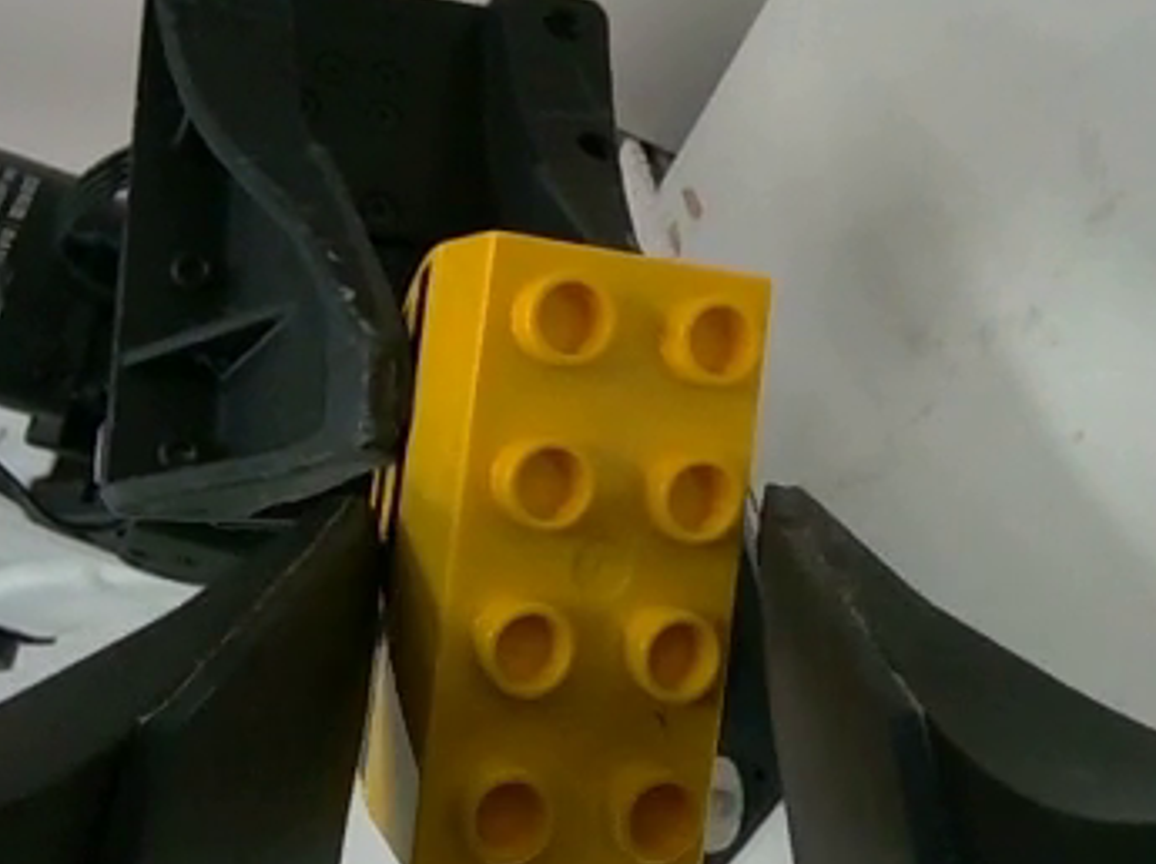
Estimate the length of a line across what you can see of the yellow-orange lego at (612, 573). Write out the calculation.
Actual span: about 3.6 cm
Edge pixels: (393, 547), (733, 588)
Apparent span = sqrt((733 - 393)^2 + (588 - 547)^2) = 342 px
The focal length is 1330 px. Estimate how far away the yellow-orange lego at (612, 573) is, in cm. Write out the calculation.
Depth = focal length * actual span / apparent span = 1330 * 3.6 / 342 = 14.0 cm
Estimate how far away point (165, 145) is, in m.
0.219
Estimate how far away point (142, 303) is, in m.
0.211
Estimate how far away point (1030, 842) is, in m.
0.052
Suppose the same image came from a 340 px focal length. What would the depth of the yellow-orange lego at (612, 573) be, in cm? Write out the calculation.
Depth = focal length * actual span / apparent span = 340 * 3.6 / 342 = 3.6 cm
